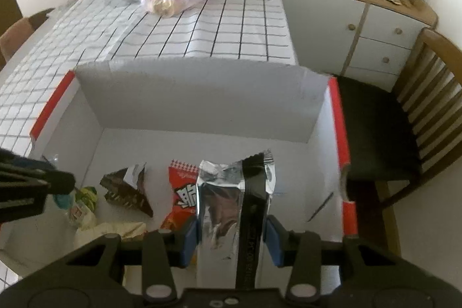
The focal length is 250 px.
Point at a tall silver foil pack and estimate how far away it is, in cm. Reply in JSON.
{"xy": [234, 194], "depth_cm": 12.4}
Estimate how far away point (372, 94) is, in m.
0.783
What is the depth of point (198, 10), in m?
0.464
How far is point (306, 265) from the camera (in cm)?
6.8
